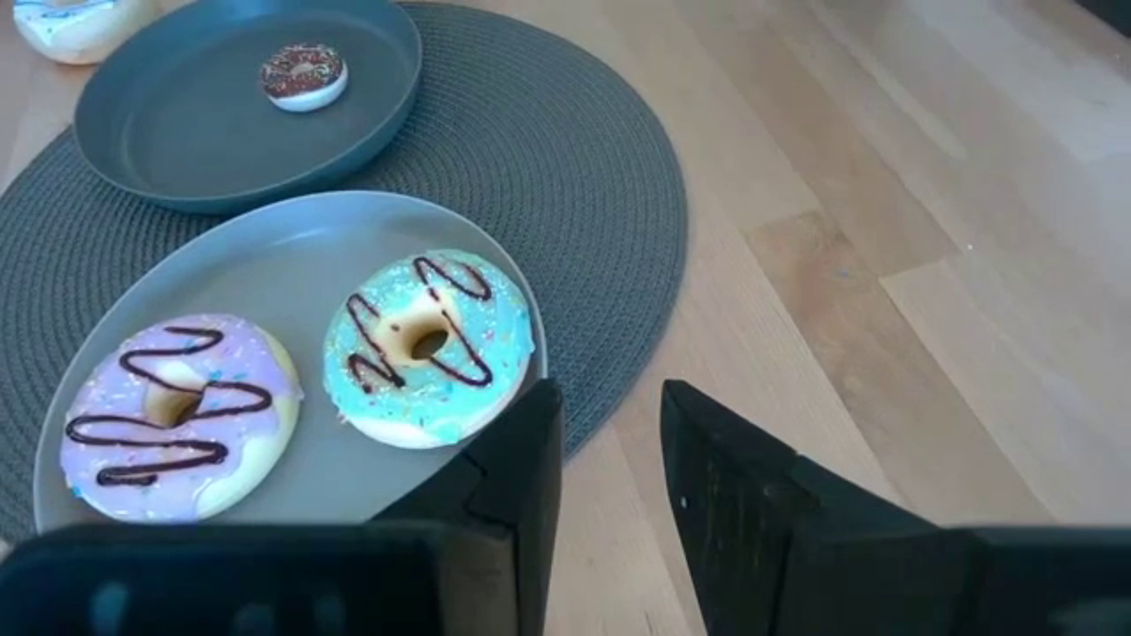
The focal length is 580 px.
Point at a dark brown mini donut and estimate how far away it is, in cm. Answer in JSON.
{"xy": [304, 68], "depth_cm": 33.5}
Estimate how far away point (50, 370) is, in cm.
25.4
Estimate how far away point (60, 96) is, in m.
0.37
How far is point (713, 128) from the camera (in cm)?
32.3
